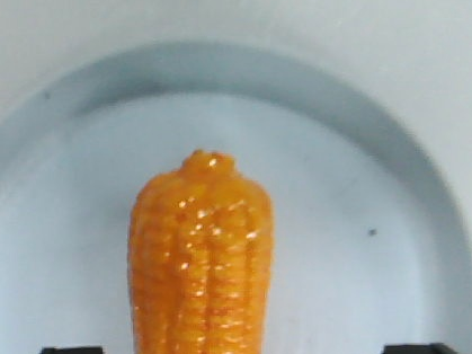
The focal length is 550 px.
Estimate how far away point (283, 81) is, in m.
0.189
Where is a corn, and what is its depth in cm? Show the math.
Location: (201, 229)
Edge pixels: (135, 337), (260, 337)
Size in pixels = 260 - 135 = 125 px
Physical size ≈ 3.4 cm
Distance from the camera = focal length × physical size / size in pixels = 550 × 3.4 / 125 = 15.0 cm
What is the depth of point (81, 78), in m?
0.188
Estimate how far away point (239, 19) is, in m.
0.185
